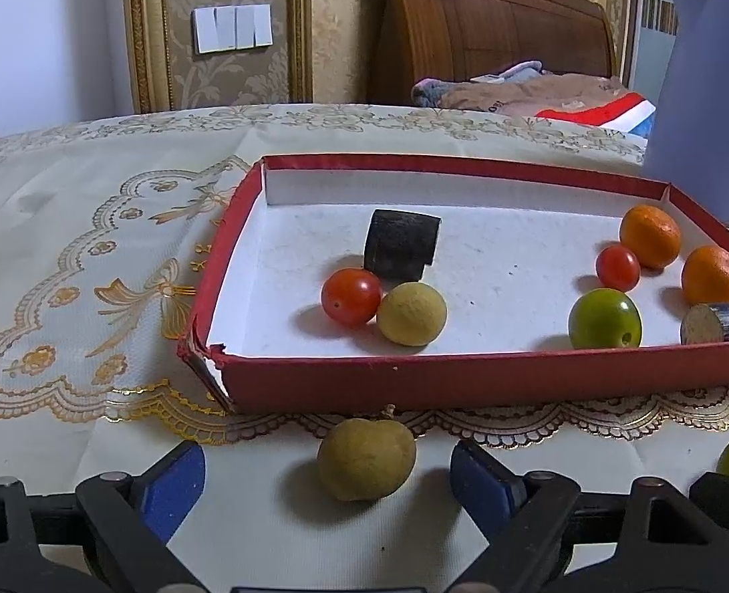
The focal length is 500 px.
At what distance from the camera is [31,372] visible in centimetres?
18.5

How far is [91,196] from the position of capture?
1.137 feet

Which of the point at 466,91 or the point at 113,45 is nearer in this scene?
the point at 113,45

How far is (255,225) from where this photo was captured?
0.929ft

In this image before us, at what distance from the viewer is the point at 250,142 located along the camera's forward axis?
435 millimetres

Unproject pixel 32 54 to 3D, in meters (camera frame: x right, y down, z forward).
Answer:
(-0.562, -0.435, 0.654)

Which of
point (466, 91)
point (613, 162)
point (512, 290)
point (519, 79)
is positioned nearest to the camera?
point (512, 290)

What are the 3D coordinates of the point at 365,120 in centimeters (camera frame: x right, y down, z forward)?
(0.3, -19.8, 53.9)

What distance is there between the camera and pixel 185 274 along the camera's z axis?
0.791ft

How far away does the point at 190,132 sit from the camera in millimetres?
492

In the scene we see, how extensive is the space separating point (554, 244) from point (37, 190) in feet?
1.354

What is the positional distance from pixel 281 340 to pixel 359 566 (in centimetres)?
10.6

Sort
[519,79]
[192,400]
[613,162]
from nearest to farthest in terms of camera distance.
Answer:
1. [192,400]
2. [613,162]
3. [519,79]

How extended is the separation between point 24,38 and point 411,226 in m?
0.826

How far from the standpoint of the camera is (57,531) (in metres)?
0.079

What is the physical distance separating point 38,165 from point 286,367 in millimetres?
436

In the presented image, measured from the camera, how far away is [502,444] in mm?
172

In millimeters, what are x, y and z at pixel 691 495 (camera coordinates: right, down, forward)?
(124, 71, 147)

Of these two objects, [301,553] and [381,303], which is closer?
[301,553]

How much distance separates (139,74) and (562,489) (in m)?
0.885

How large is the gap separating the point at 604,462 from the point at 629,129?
5.084ft

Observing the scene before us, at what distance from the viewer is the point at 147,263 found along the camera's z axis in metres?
0.265

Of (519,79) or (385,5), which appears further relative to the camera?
(519,79)
